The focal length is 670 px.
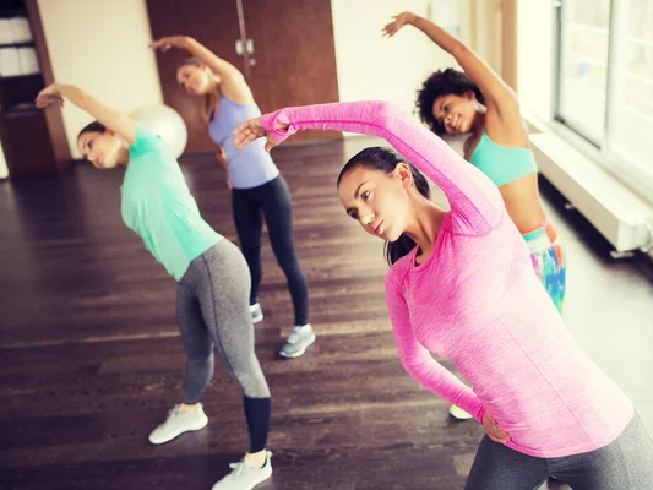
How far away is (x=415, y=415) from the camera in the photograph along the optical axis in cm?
263

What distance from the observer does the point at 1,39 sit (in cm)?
677

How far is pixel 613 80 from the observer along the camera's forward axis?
15.0 ft

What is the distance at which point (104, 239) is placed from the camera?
16.5ft

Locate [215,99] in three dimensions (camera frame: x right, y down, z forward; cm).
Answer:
(-50, -65, 300)

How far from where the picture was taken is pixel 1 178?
274 inches

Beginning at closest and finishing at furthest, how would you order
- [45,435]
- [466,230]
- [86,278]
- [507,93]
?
[466,230] < [507,93] < [45,435] < [86,278]

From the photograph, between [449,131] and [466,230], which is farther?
[449,131]

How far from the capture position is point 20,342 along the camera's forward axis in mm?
3593

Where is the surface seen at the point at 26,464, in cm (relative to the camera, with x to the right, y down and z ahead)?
(-118, 86, 263)

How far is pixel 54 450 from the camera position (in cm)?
270

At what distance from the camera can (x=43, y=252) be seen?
4.88 m

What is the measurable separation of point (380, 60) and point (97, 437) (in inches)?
216

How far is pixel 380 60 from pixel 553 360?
637 centimetres

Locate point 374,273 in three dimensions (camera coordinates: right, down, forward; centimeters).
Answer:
(29, 17, 399)

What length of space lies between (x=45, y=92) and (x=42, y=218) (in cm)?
357

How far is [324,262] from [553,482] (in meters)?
2.25

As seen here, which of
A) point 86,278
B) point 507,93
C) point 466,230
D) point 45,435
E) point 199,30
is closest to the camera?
point 466,230

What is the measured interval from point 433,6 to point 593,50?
1838 millimetres

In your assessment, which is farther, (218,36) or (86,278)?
(218,36)

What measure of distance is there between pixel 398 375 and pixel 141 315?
5.30 ft

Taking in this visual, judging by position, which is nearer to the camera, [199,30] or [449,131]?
[449,131]

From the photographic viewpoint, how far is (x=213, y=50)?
7125mm
